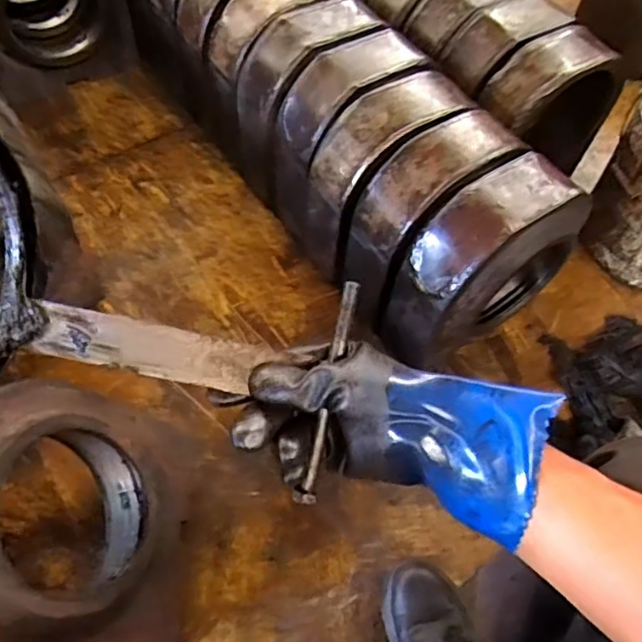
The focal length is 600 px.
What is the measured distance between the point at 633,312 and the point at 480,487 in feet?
3.067

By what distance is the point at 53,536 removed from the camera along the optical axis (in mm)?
841

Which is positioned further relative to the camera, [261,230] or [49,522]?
[261,230]

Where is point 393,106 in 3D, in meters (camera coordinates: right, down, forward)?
(0.105, -0.311, 0.871)

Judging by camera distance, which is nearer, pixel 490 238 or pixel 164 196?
pixel 490 238

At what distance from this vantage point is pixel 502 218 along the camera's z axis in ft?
2.528

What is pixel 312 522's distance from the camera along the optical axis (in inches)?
33.27

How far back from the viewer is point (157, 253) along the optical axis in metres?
1.109

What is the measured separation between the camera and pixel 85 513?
34.15 inches

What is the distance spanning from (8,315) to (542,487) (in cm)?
37.7

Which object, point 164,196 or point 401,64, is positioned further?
point 164,196

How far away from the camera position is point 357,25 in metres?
0.977

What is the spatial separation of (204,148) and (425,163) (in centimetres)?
59.4

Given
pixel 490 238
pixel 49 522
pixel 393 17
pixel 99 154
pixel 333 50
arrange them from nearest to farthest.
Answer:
pixel 490 238 → pixel 49 522 → pixel 333 50 → pixel 393 17 → pixel 99 154

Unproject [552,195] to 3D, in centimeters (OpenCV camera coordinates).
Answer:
(30.8, -16.8, 79.4)

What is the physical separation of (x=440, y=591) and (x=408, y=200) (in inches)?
20.45

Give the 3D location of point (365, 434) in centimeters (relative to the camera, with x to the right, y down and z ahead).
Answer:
(2.9, 7.5, 39.5)

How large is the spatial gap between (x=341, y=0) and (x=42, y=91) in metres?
0.701

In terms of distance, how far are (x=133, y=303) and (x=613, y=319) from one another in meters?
0.892

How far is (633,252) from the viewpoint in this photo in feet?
3.699

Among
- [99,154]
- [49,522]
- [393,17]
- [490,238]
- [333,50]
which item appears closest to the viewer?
[490,238]

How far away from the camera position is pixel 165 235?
1.136 meters

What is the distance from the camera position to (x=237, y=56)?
3.304ft
